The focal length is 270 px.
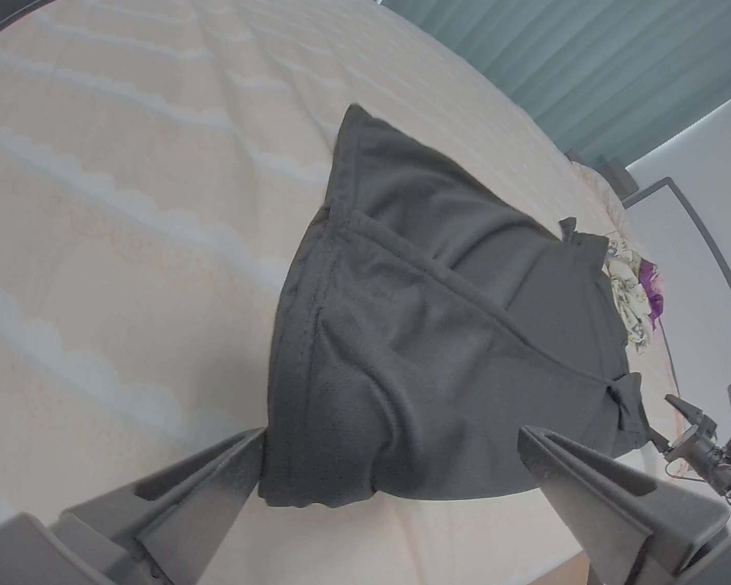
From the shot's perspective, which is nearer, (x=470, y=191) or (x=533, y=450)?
(x=533, y=450)

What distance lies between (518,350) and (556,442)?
0.137 metres

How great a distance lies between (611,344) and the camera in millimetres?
323

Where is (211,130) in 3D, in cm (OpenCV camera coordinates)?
(-10.0, -10.3, 14.5)

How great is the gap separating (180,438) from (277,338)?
57mm

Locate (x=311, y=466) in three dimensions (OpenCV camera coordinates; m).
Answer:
(-0.022, 0.067, 0.093)

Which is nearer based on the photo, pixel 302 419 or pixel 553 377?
pixel 302 419

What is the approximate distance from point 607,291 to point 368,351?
0.526 metres

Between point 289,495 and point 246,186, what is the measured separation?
0.502 feet

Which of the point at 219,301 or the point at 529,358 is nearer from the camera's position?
the point at 219,301

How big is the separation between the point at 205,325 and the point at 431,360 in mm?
115

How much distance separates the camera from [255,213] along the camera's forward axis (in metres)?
0.139

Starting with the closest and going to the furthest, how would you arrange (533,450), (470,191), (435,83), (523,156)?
(533,450)
(470,191)
(435,83)
(523,156)

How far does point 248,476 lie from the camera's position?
7.4 cm

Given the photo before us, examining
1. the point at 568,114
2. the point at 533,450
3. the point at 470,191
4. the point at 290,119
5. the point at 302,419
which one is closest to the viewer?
the point at 533,450

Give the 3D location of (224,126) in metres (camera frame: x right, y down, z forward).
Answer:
(-0.094, -0.108, 0.150)

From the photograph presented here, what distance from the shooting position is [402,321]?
0.486ft

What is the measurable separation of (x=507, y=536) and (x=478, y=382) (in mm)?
109

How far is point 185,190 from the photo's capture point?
0.124 meters

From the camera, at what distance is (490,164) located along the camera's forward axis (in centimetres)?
34.8

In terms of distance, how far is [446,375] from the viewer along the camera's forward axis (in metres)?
0.144

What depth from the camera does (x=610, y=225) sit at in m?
0.844

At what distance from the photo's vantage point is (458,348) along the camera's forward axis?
15.7 cm
